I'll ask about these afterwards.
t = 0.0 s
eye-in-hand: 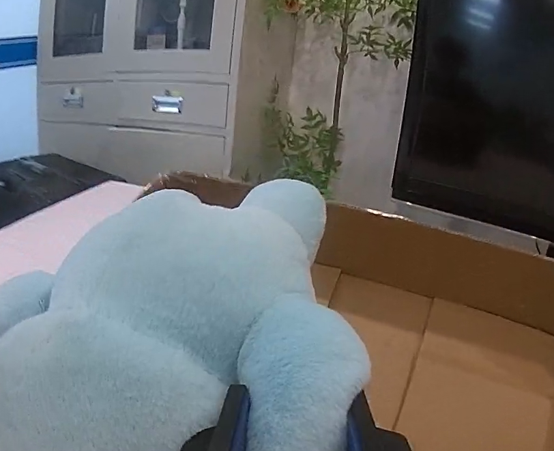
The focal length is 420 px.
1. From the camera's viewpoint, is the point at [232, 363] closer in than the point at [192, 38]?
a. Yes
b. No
a. Yes
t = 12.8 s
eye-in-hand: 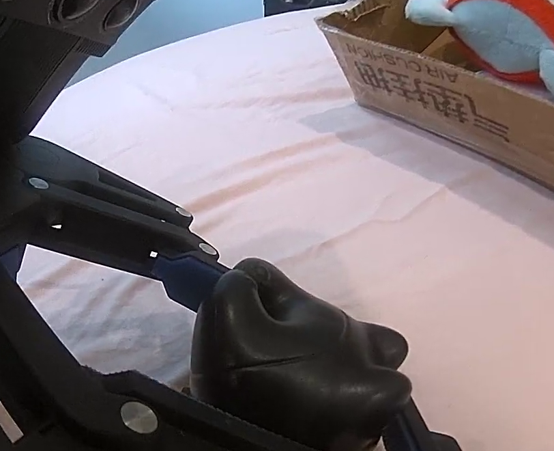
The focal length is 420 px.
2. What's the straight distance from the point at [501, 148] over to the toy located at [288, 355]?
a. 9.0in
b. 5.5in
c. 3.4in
a. 9.0in
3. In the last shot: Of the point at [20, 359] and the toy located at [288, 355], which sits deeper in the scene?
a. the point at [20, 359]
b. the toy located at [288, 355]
b. the toy located at [288, 355]
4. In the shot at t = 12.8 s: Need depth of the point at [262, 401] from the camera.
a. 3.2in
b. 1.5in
a. 3.2in
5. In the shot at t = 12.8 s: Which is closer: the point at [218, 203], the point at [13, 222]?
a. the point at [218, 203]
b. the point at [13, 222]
b. the point at [13, 222]
